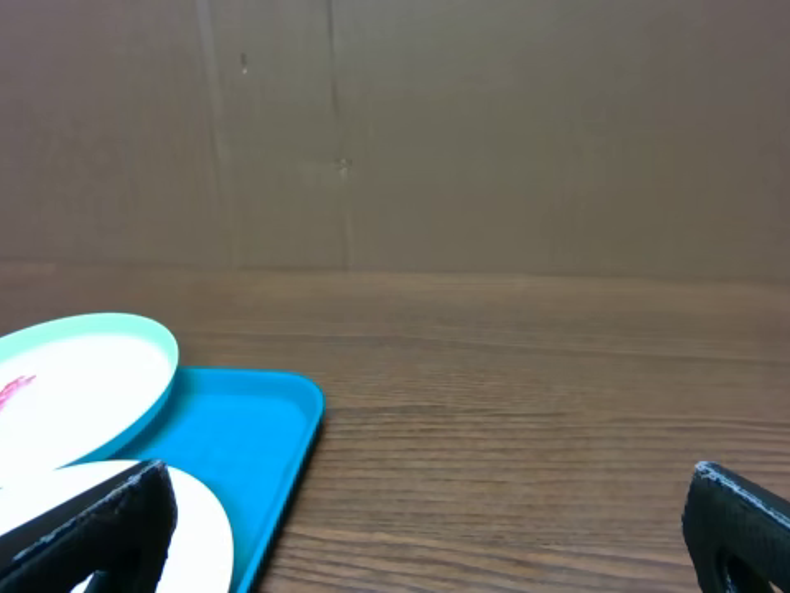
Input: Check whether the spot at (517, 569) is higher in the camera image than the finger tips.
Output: No.
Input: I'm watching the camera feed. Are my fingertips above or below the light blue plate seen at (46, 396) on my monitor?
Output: In the camera image, the fingertips are below the light blue plate seen at (46, 396).
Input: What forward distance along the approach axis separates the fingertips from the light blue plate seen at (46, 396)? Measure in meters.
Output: Around 0.260 meters to go.
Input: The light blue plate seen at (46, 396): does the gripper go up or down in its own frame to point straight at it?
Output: Shift down.
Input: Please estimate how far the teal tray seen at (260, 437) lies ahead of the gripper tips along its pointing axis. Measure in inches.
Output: 8.9 inches more.
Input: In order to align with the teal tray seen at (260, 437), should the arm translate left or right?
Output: left
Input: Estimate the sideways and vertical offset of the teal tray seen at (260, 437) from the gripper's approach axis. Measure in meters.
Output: Move the gripper 0.118 meters to the left and 0.175 meters down.
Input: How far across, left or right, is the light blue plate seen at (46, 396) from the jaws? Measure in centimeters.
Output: I'd say 29.1 centimeters to the left.
